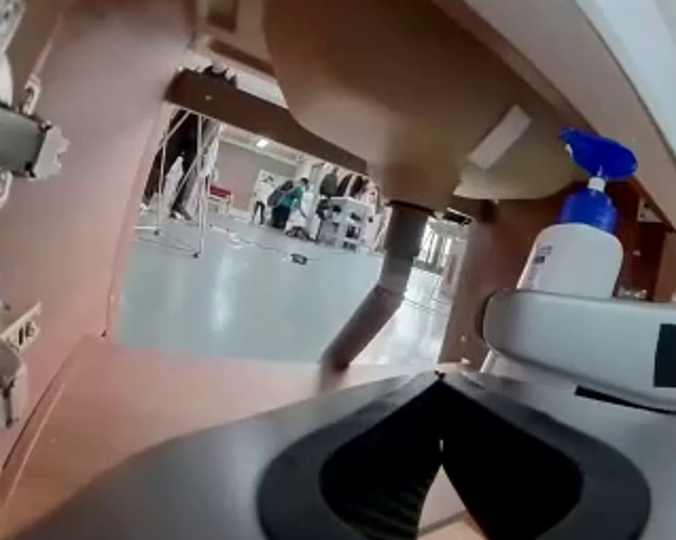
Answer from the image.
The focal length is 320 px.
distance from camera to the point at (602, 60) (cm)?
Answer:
around 12.9 centimeters
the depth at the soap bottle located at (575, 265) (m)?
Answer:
around 0.103 meters
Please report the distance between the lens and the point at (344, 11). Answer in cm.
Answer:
around 16.4 centimeters
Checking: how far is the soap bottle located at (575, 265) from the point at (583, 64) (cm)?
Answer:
around 12.6 centimeters
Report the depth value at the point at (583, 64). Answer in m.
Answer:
around 0.122 meters
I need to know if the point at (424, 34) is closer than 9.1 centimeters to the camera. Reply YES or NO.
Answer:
NO
